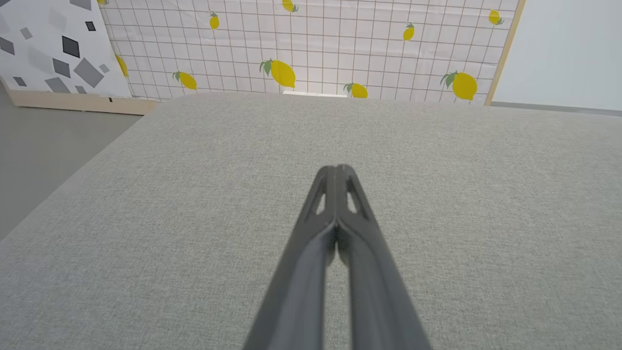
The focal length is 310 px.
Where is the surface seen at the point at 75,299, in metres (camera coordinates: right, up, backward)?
(-0.183, -0.097, -0.244)

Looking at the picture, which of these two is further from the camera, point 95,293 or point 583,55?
point 583,55

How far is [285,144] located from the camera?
38.7 cm

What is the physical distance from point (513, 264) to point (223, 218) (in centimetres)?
25.7

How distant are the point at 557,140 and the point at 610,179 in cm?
8.3

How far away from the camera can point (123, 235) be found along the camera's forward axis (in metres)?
0.288

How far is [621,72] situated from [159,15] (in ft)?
5.330

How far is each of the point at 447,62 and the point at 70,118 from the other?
1.431 meters

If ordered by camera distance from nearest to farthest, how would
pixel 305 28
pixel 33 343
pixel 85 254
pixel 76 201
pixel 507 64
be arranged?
pixel 33 343, pixel 85 254, pixel 76 201, pixel 305 28, pixel 507 64

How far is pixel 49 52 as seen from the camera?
107.4cm

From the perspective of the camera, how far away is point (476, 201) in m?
0.298

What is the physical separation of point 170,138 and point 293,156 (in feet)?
0.594

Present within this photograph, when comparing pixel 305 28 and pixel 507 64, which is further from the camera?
pixel 507 64

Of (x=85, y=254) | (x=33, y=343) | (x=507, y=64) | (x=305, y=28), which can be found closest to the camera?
(x=33, y=343)

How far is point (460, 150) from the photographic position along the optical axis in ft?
1.201

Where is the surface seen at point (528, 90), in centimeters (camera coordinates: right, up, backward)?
(82.4, 32.1, -109.1)

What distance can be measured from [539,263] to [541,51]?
1.100 meters

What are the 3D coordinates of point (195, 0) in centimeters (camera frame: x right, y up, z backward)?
(-35.2, 53.2, -89.6)

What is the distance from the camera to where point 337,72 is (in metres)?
0.983

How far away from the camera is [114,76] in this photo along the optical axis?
1101mm

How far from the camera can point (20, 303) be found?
0.242 metres

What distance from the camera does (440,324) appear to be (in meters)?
0.218
